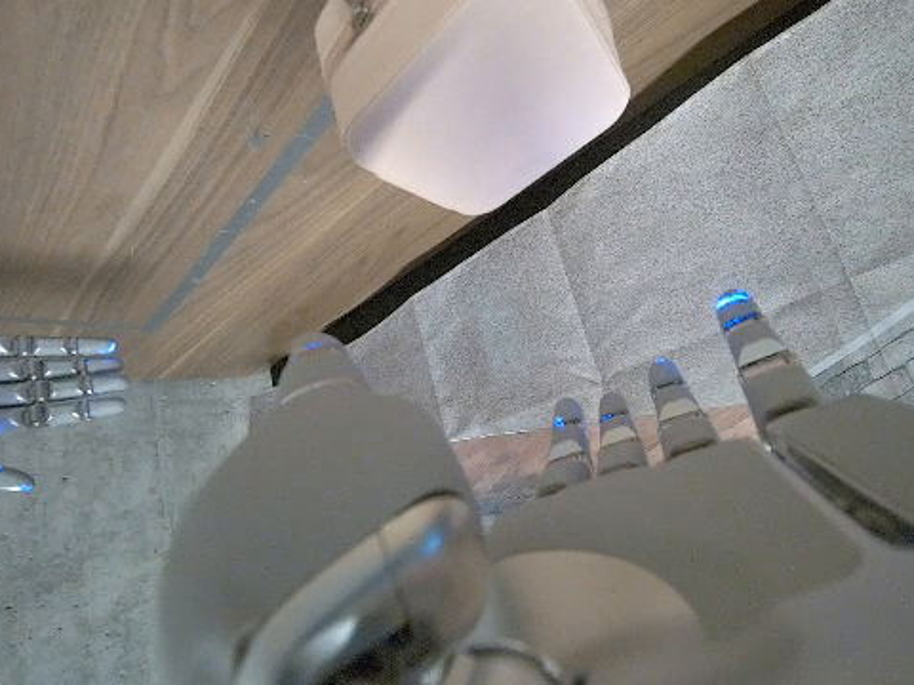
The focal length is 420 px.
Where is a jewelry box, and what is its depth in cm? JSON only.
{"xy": [476, 92], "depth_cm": 15.0}
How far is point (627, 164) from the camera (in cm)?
42.4
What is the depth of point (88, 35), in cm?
26.4
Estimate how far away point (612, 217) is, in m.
0.434
